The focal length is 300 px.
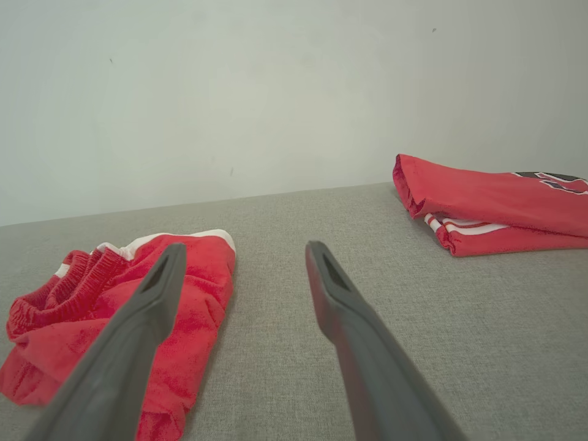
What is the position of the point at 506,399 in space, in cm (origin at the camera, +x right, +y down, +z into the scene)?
(12.5, 10.5, 18.0)

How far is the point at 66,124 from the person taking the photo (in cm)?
60.7

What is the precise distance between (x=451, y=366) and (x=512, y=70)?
1.987ft

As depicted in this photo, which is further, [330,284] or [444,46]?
[444,46]

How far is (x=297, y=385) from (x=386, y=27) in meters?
0.596

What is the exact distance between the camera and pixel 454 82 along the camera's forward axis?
1.961ft

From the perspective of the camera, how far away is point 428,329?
225 millimetres

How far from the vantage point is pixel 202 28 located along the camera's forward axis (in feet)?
1.801

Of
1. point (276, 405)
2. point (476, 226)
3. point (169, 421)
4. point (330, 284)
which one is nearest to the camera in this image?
point (330, 284)

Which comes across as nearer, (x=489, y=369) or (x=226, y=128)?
(x=489, y=369)

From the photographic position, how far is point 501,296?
25.1cm

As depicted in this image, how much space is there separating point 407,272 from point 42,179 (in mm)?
808

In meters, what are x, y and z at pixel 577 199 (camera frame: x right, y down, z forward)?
(0.286, -0.020, 0.331)

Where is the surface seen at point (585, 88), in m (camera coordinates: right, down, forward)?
(0.531, -0.240, 0.604)

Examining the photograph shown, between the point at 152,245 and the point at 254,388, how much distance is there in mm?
153

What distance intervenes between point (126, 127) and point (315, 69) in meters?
0.400

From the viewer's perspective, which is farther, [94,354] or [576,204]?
[576,204]

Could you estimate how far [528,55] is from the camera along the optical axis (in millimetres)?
582

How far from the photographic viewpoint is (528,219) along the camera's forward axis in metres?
0.305

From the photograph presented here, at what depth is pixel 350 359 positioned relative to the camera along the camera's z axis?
0.235ft

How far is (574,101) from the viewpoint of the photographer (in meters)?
0.612

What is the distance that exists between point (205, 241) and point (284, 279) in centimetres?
8.1

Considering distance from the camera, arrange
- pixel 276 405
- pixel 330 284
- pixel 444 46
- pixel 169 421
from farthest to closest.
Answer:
pixel 444 46
pixel 276 405
pixel 169 421
pixel 330 284
